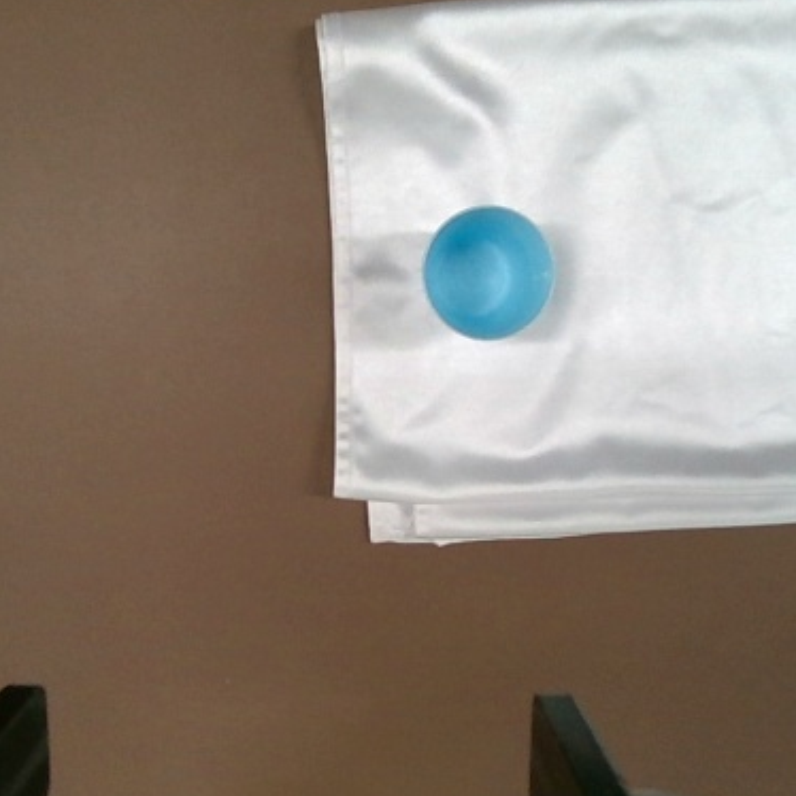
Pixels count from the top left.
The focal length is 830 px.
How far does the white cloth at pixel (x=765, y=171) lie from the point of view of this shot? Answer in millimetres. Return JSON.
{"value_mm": 535}
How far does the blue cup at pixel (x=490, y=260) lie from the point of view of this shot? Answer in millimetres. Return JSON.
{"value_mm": 462}
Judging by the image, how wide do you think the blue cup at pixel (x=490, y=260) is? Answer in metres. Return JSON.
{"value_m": 0.073}
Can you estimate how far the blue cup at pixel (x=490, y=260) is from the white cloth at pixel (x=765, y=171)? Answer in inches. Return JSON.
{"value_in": 8.6}
